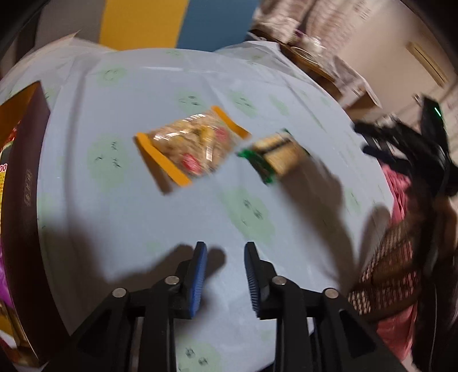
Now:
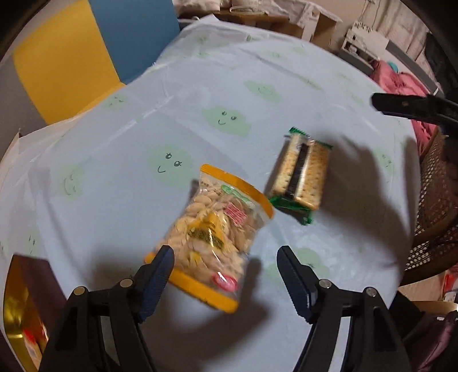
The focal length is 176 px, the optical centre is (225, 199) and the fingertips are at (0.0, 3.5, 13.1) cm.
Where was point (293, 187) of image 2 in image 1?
[268, 151]
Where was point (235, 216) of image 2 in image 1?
[219, 136]
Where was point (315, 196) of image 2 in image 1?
[282, 166]
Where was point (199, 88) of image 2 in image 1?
[235, 78]
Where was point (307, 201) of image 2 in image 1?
[274, 164]
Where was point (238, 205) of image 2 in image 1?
[225, 132]
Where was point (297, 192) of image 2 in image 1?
[270, 155]
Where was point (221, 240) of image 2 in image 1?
[202, 141]
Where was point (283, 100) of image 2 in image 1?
[290, 118]
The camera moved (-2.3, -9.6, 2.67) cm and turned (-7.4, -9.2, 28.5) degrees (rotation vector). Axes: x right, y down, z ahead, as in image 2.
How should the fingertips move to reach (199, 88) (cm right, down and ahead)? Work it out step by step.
Match in image 1: (235, 78)
Lens distortion: too large to triangulate
Depth ~ 24.4 cm
Right of the camera ~ -4.3 cm
Down from the camera ~ -18.2 cm
Offset = (right, down, depth) - fingertips = (-4.3, -18.2, 24.4) - (0.0, 3.5, 13.1) = (-4.3, -21.7, 11.3) cm
If I closed now, would that point be between the fingertips? no
